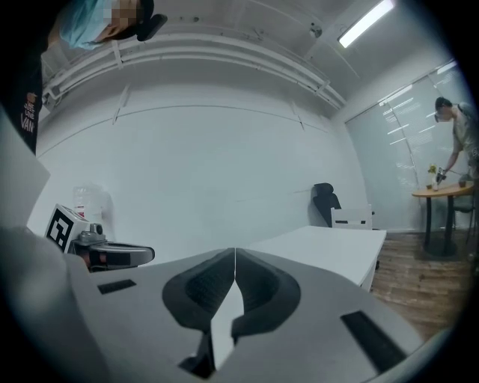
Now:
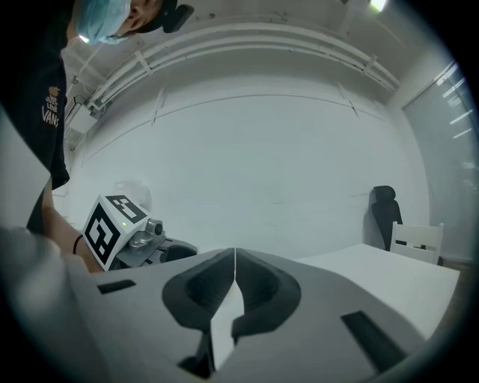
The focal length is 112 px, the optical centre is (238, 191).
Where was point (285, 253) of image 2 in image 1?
[249, 243]
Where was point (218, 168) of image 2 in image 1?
[185, 172]
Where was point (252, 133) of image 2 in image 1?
[215, 142]
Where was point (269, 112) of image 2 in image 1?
[230, 124]
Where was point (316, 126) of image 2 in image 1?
[269, 138]
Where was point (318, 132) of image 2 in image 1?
[270, 144]
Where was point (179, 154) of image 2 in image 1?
[143, 157]
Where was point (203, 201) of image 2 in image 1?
[171, 204]
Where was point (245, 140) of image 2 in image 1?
[209, 147]
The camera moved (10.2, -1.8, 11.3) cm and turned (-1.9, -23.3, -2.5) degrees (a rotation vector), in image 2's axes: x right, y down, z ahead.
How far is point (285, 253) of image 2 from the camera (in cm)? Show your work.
Same point in image 1: (249, 243)
Lens distortion: too large to triangulate
Depth ≈ 73.8 cm
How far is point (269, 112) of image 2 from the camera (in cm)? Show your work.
Same point in image 1: (230, 124)
Lens distortion: too large to triangulate
Depth ≈ 89.9 cm
